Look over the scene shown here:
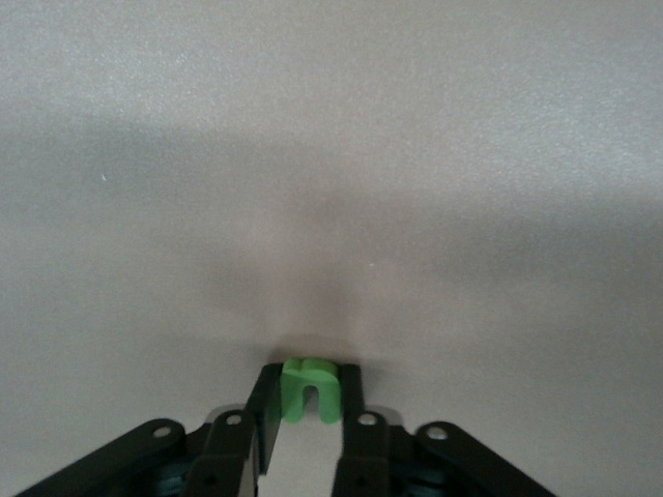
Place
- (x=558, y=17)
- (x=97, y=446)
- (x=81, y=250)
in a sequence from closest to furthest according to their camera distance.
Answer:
(x=558, y=17), (x=81, y=250), (x=97, y=446)

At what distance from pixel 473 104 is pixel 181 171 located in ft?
0.329

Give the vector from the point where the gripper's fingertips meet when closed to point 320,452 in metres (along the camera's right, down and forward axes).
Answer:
(0.005, 0.019, -0.002)

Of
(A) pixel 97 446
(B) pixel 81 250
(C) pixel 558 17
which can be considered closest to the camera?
(C) pixel 558 17

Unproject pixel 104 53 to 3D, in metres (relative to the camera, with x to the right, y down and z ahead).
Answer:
(-0.076, -0.065, 0.130)

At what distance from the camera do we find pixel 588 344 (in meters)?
0.147

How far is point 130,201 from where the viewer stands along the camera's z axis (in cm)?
14.1

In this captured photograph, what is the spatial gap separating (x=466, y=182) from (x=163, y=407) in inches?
5.70

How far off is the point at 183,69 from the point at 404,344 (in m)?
0.122

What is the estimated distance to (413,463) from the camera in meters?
0.107

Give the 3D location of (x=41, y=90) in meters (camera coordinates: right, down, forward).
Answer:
(-0.098, -0.055, 0.134)

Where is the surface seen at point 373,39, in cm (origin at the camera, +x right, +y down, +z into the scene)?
(1.2, -6.7, 12.6)

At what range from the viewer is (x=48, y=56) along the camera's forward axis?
0.431ft

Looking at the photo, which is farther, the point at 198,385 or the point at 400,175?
the point at 198,385

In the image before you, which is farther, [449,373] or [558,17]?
[449,373]

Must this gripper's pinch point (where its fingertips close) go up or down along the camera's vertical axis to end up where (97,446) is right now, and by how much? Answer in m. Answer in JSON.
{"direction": "down", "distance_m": 0.019}

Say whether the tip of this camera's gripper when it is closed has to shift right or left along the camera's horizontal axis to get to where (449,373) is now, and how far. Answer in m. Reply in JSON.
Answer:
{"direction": "right", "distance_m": 0.054}

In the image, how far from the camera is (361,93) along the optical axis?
0.130 m

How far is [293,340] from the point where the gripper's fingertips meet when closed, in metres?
0.032

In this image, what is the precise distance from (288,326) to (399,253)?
49 millimetres

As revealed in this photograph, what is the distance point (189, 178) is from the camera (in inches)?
5.46

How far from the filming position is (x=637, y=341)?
146 millimetres

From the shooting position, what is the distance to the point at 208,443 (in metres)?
0.104

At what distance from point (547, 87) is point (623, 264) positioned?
67 millimetres

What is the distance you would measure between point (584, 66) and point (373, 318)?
107 millimetres

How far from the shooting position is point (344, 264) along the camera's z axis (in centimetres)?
14.4

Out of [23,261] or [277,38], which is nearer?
[277,38]
